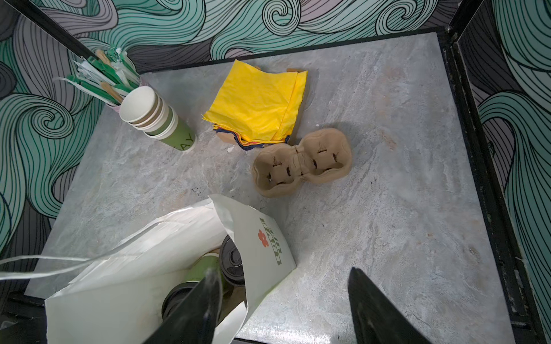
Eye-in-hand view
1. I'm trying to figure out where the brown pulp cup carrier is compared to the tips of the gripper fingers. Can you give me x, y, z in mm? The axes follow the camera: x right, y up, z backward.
46, 65, -326
